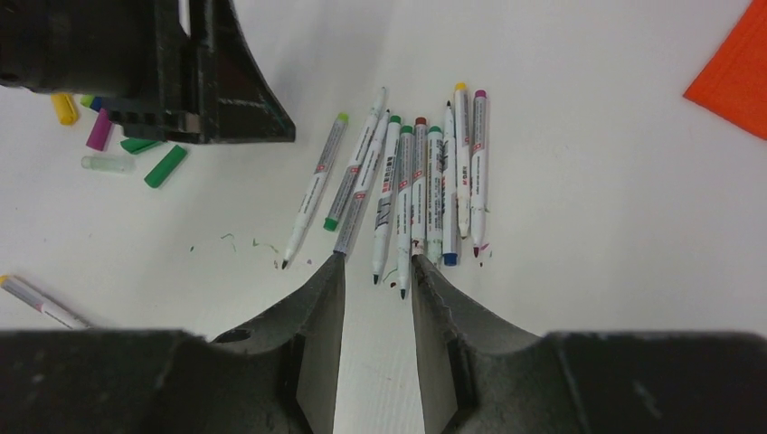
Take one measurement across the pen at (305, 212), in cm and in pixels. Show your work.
Actual size ~ 13.7 cm
Edges: (284, 268), (345, 113)
Size in pixels = sqrt((345 - 284)**2 + (268 - 113)**2) = 167 px
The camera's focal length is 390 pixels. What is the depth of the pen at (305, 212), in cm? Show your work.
Depth = focal length * actual size / size in pixels = 390 * 13.7 / 167 = 32.0 cm
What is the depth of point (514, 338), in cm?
7.1
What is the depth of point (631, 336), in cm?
3.4
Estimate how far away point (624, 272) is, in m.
0.26
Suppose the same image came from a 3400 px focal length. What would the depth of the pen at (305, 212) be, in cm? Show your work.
Depth = focal length * actual size / size in pixels = 3400 * 13.7 / 167 = 278.9 cm
